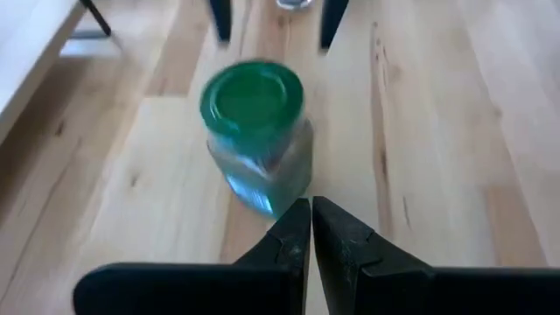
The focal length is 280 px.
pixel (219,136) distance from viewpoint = 0.111m
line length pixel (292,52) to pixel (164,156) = 0.155m
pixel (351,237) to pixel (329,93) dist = 0.199m
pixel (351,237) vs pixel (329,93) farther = Pixel (329,93)
